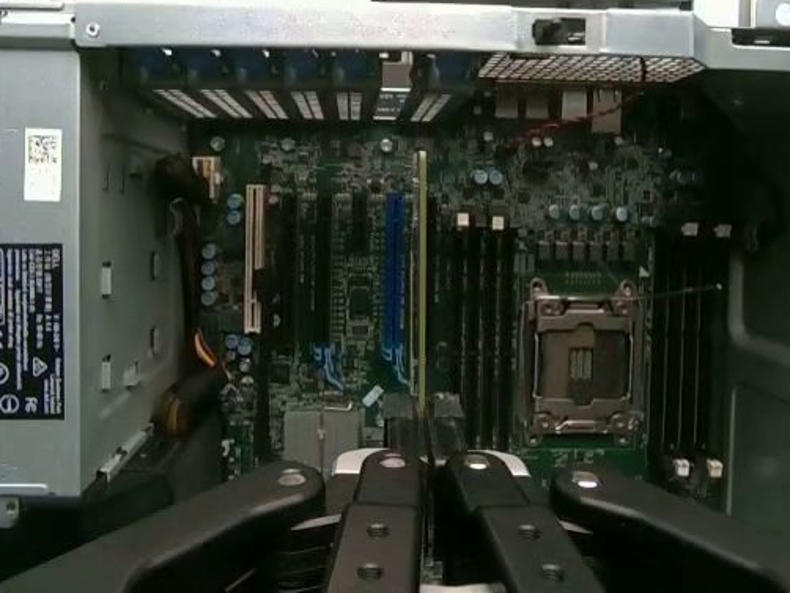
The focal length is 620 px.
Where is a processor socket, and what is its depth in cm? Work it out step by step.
Location: (579, 364)
Opposite edges: (581, 432), (583, 297)
Apparent size = sqrt((583 - 581)^2 + (432 - 297)^2) = 135 px
Actual size ≈ 8.2 cm
Depth = focal length * actual size / apparent size = 620 * 8.2 / 135 = 37.7 cm
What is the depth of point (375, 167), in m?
0.372
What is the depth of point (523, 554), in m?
0.078
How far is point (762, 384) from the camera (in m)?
0.350
